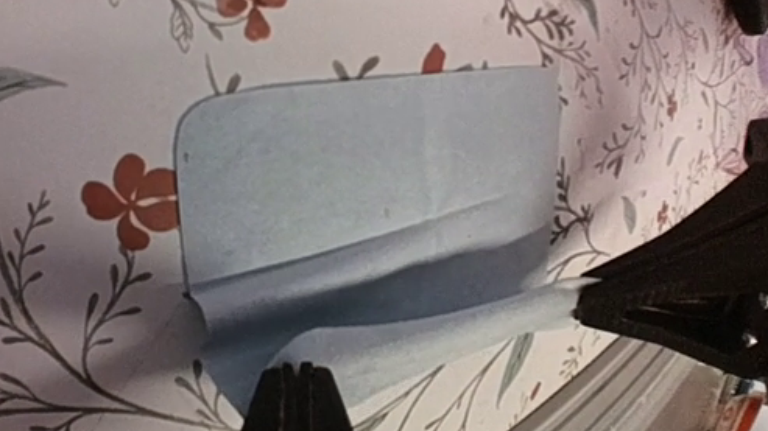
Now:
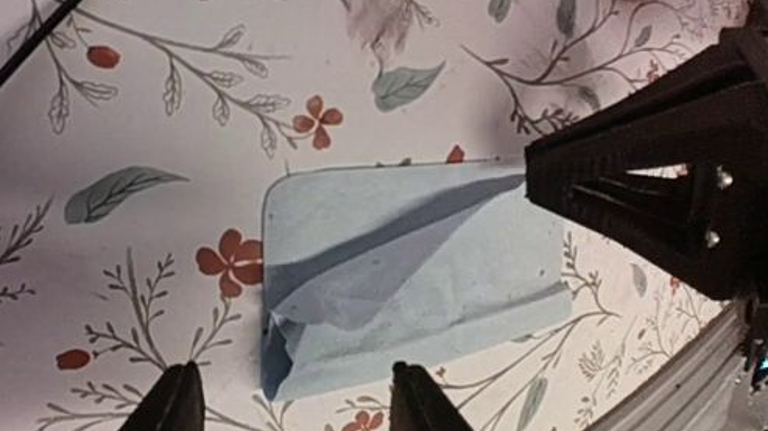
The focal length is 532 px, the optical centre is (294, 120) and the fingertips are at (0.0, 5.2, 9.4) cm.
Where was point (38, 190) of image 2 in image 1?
out of view
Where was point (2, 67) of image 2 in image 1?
out of view
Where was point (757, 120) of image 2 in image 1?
out of view
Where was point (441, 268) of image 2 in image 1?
[419, 206]
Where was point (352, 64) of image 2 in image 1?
out of view
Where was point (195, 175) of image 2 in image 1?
[75, 77]
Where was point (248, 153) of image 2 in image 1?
[152, 44]
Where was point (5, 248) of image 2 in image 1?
out of view
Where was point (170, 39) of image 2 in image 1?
out of view
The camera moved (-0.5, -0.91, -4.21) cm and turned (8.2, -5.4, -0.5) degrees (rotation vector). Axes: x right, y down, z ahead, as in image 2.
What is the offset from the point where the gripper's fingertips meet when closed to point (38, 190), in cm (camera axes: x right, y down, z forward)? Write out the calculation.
Match in image 1: out of view, so can't triangulate
Estimated depth ≈ 11.8 cm
Right of the camera ≈ -6.2 cm
Down from the camera ≈ 1.7 cm
Offset = (right, down, depth) - fingertips = (-6.2, 1.7, 11.8) - (0.0, 5.2, 9.4) = (-6.2, -3.5, 2.4) cm
Between the fingers? no
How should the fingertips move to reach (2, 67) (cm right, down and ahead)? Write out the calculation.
Match in image 1: out of view, so can't triangulate
Estimated depth ≈ 10.7 cm
Right of the camera ≈ -6.6 cm
Down from the camera ≈ -1.2 cm
Offset = (right, down, depth) - fingertips = (-6.6, -1.2, 10.7) - (0.0, 5.2, 9.4) = (-6.6, -6.4, 1.3) cm
Between the fingers? no
